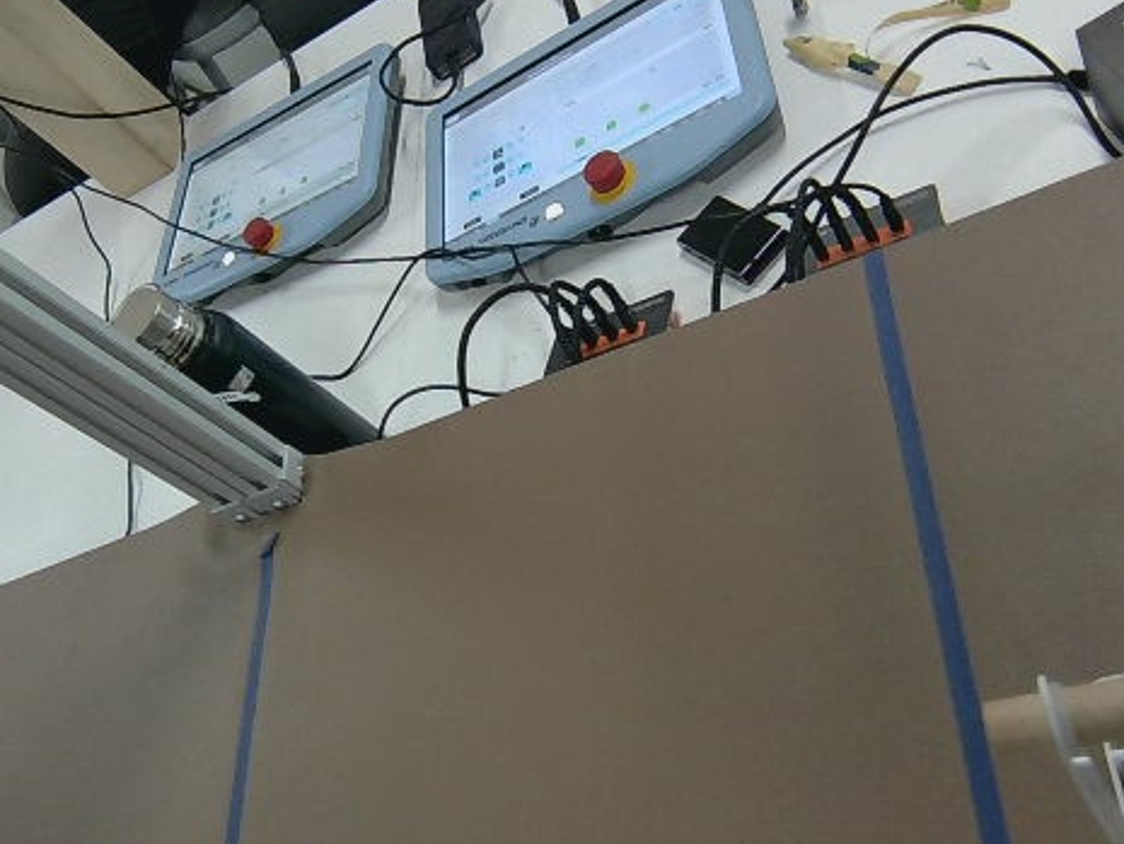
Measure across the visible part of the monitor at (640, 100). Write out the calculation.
Physical size ≈ 29.1 cm
Edge pixels: (429, 221), (758, 33)
Size in the image = √((758 - 429)² + (221 - 33)²) = 379 px
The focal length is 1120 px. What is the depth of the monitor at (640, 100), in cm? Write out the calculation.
Distance from the camera = focal length · physical size / size in the image = 1120 · 29.1 / 379 = 86.0 cm
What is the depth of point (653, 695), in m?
0.51
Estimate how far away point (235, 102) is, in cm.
127.2
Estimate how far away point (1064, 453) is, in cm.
45.8
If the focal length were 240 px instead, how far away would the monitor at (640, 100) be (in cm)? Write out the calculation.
Distance from the camera = focal length · physical size / size in the image = 240 · 29.1 / 379 = 18.4 cm
